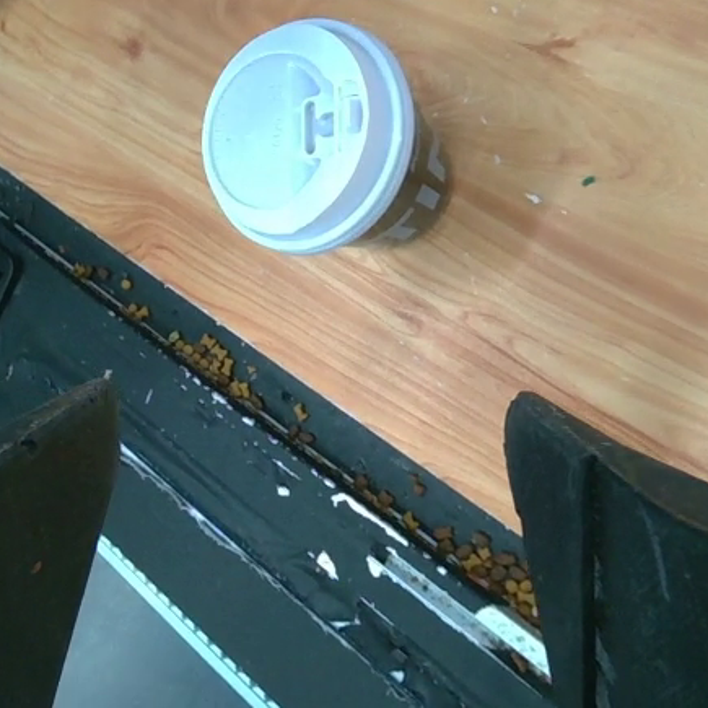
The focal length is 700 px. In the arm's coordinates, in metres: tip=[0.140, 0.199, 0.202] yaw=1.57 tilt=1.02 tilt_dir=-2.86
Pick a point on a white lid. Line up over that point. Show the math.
White lid: at (308, 131)
Spot straight below the gripper: (508, 380)
Offset right in the picture ≈ -0.047 m
Offset up in the picture ≈ 0.093 m
Picture right, in the arm's axes = (cos(yaw), sin(yaw)) = (cos(1.57), sin(1.57)) = (0.001, 1.000)
Picture up, in the arm's axes = (-sin(yaw), cos(yaw)) = (-1.000, 0.001)
Move = offset right × picture right + offset up × picture up = -0.047 × (0.001, 1.000) + 0.093 × (-1.000, 0.001) = (-0.093, -0.047) m
Goal = tip + move = (0.140, 0.199) + (-0.093, -0.047) = (0.047, 0.152) m
Length of the move = √((-0.093)² + (-0.047)²) = 0.104 m
Lined up before moving (within 0.02 m)? 0.104 ≥ 0.02, so no
